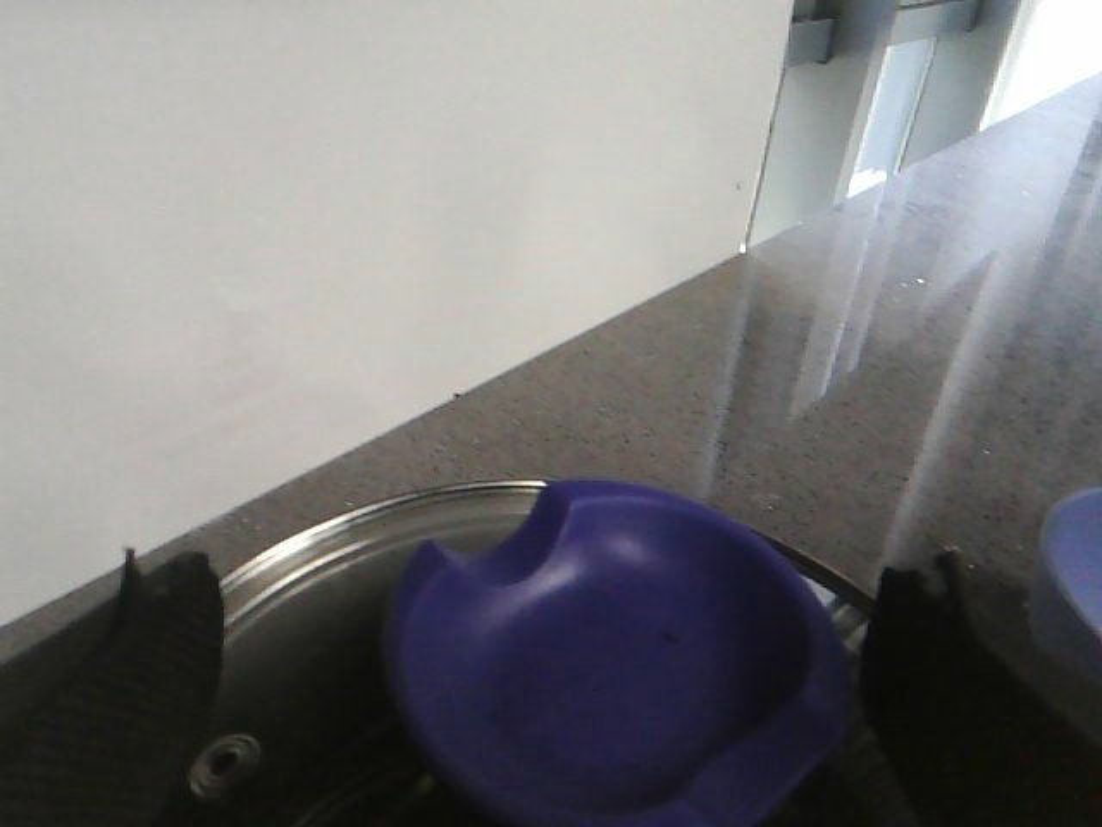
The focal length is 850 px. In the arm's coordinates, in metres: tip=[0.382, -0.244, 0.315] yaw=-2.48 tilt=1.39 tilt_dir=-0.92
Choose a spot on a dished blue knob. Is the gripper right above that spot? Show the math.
Dished blue knob: at (655, 622)
Spot straight below the gripper: (548, 631)
Error right in the picture ~ 0.015 m
Error up in the picture ~ 0.003 m
Picture right, in the arm's axes = (cos(yaw), sin(yaw)) = (cos(-2.48), sin(-2.48)) = (-0.789, -0.614)
Picture up, in the arm's axes = (-sin(yaw), cos(yaw)) = (0.614, -0.789)
Move = error right * picture right + error up * picture up = 0.015 * (-0.789, -0.614) + 0.003 * (0.614, -0.789) = (-0.010, -0.012) m
Goal = tip + move = (0.382, -0.244) + (-0.010, -0.012) = (0.372, -0.256) m
Distance to move = sqrt((-0.010)**2 + (-0.012)**2) = 0.016 m
Lined up (within 0.02 m)? 0.016 < 0.02, so yes
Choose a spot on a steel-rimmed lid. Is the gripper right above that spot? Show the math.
Steel-rimmed lid: at (329, 571)
Spot straight below the gripper: (548, 631)
Error right in the picture ~ -0.046 m
Error up in the picture ~ 0.058 m
Picture right, in the arm's axes = (cos(yaw), sin(yaw)) = (cos(-2.48), sin(-2.48)) = (-0.789, -0.614)
Picture up, in the arm's axes = (-sin(yaw), cos(yaw)) = (0.614, -0.789)
Move = error right * picture right + error up * picture up = -0.046 * (-0.789, -0.614) + 0.058 * (0.614, -0.789) = (0.072, -0.018) m
Goal = tip + move = (0.382, -0.244) + (0.072, -0.018) = (0.454, -0.262) m
Distance to move = sqrt(0.072**2 + (-0.018)**2) = 0.074 m
Lined up (within 0.02 m)? 0.074 >= 0.02, so no
